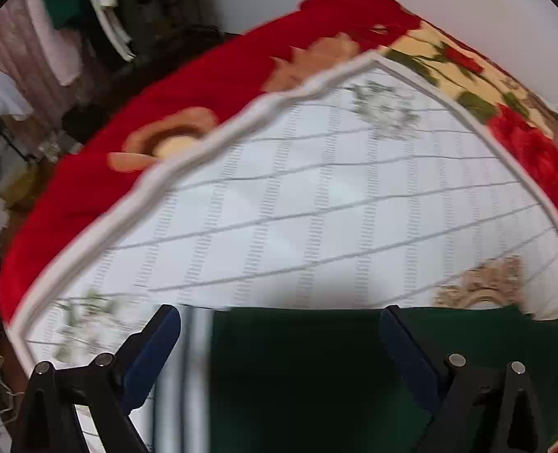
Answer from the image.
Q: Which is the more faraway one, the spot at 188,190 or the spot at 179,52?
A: spot at 179,52
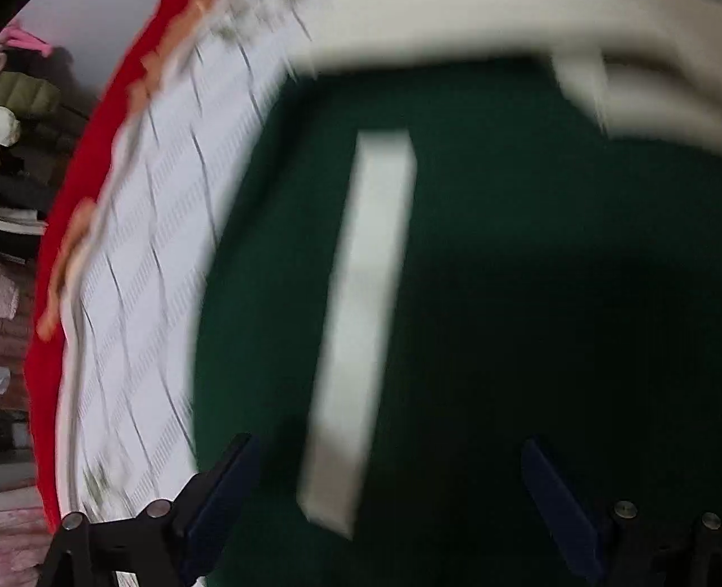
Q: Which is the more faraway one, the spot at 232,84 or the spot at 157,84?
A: spot at 157,84
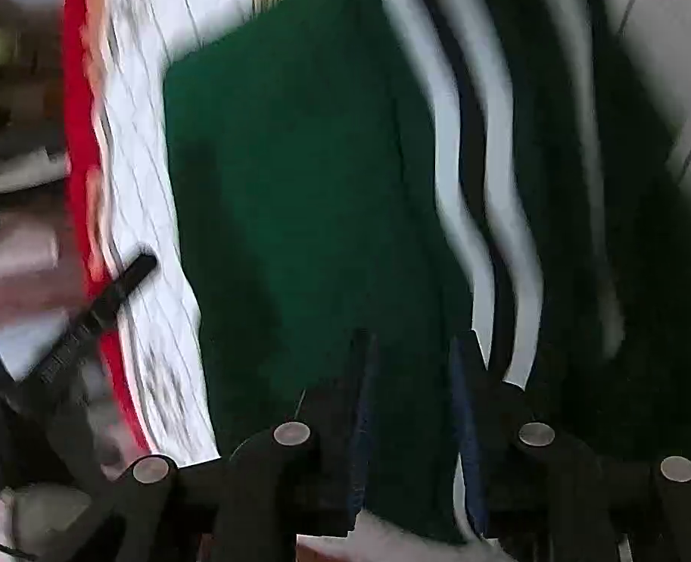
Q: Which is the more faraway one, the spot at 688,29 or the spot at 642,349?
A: spot at 642,349
